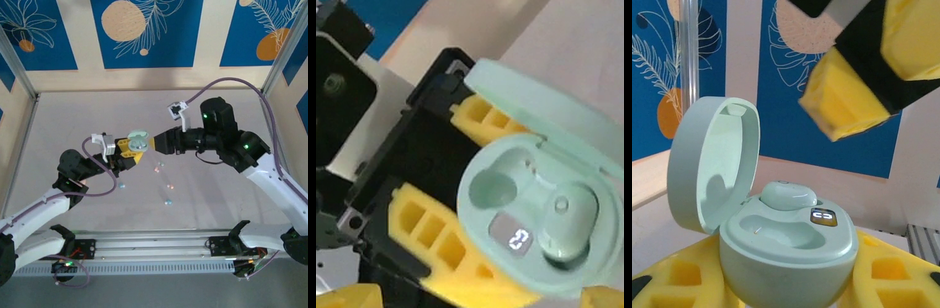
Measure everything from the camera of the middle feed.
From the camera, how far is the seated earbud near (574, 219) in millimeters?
132 mm
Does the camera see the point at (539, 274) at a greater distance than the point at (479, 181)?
no
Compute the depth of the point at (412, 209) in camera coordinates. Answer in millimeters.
178 mm
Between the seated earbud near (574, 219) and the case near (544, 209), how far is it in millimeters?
13 mm
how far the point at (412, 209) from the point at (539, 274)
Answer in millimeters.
60 mm
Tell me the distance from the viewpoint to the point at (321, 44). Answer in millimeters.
162 mm
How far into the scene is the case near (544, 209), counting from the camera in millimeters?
143 mm
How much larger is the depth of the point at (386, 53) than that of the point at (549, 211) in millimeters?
586 mm
